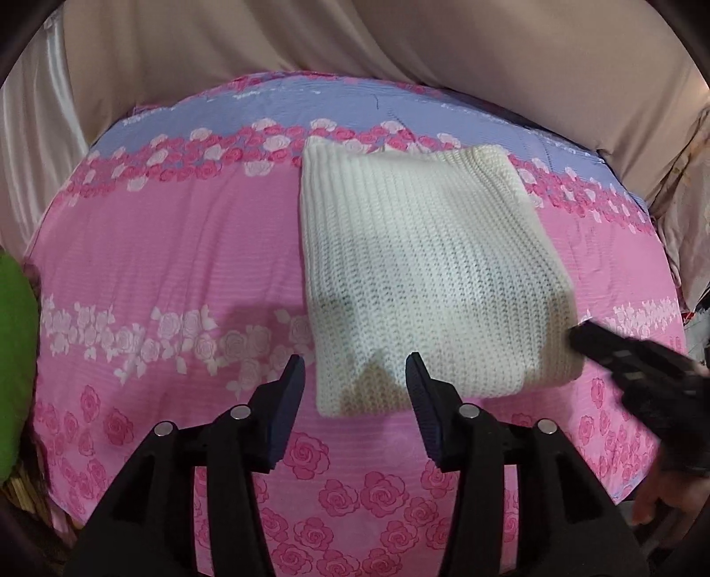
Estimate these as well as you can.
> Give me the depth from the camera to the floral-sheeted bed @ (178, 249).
In this image, the depth of the floral-sheeted bed @ (178, 249) is roughly 23.4 cm.
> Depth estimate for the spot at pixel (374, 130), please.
The distance between the lens and the spot at pixel (374, 130) is 35.1 cm.
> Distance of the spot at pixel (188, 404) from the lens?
The camera is separated from the spot at pixel (188, 404) by 17.5 cm.
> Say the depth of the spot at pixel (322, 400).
The spot at pixel (322, 400) has a depth from the camera of 17.4 cm.
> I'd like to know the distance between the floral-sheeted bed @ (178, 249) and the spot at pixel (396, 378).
The vector from the floral-sheeted bed @ (178, 249) to the spot at pixel (396, 378) has a length of 23.7 cm.
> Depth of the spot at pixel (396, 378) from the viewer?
From the viewpoint of this photo, the spot at pixel (396, 378) is 16.2 cm away.
